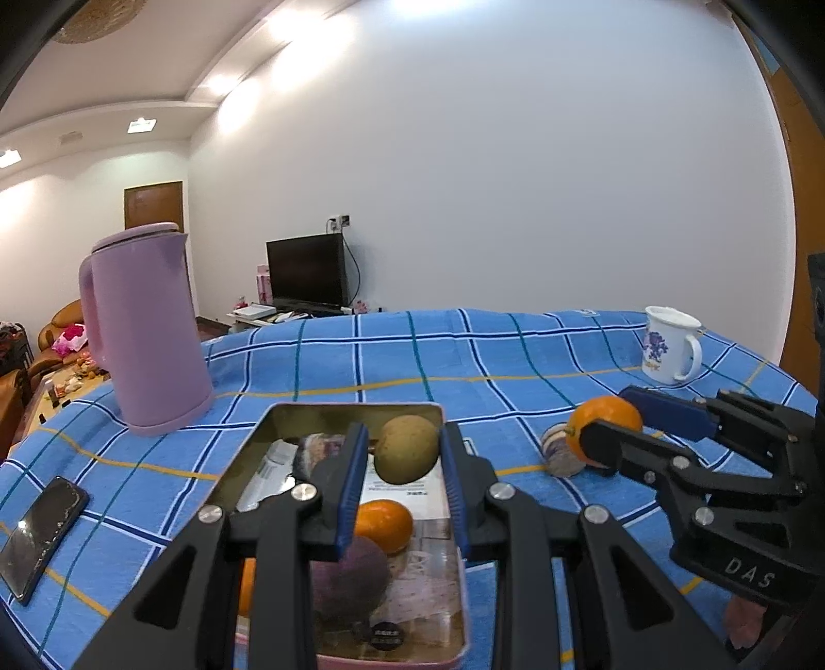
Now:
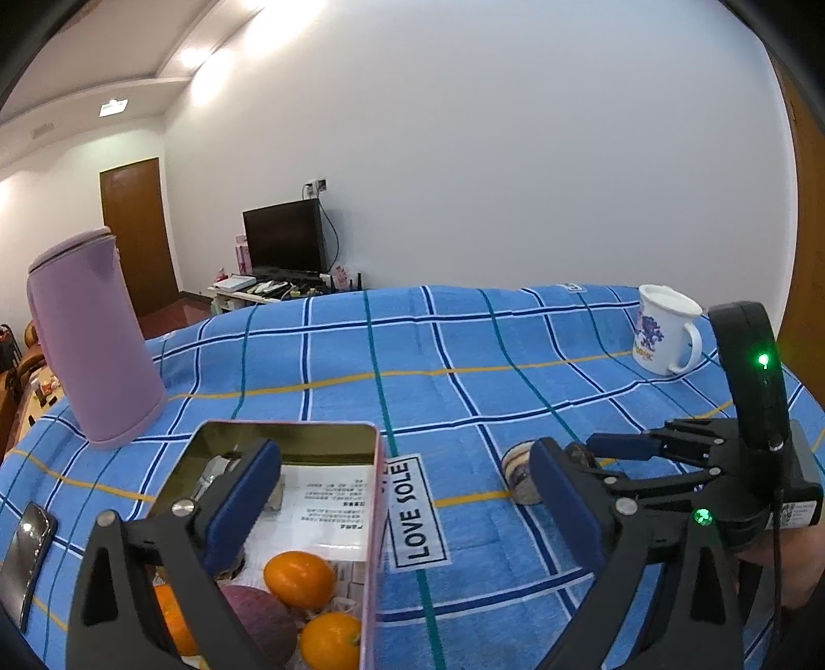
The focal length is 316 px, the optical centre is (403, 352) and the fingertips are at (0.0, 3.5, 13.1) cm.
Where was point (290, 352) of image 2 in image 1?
[340, 359]
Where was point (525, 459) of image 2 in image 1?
[558, 436]
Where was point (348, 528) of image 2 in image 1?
[414, 494]
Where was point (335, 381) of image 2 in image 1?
[385, 384]
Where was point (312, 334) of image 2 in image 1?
[362, 344]
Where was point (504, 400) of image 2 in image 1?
[535, 400]
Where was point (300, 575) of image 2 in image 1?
[385, 518]
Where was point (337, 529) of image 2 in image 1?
[404, 496]
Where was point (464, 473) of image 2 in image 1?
[509, 452]
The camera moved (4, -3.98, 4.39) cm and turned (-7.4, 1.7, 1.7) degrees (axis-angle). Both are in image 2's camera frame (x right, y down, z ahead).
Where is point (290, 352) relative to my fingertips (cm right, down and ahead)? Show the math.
In image 1: (340, 359)
Lens distortion: too large to triangulate
Estimated depth ≈ 34.4 cm
Right of the camera ≈ -13.0 cm
Down from the camera ≈ 0.0 cm
From the fingertips = (right, down, depth) - fingertips = (-13.0, 0.0, 34.4) - (0.0, 3.5, 13.1) = (-13.0, -3.5, 21.3) cm
Would closing now pinch that exact spot? no
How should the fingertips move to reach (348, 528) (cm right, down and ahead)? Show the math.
In image 1: (414, 494)
Lens distortion: too large to triangulate
Estimated depth ≈ 18.1 cm
Right of the camera ≈ -3.6 cm
Down from the camera ≈ 11.5 cm
From the fingertips = (right, down, depth) - fingertips = (-3.6, 11.5, 18.1) - (0.0, 3.5, 13.1) = (-3.6, 8.0, 5.0) cm
Would closing now pinch that exact spot? no
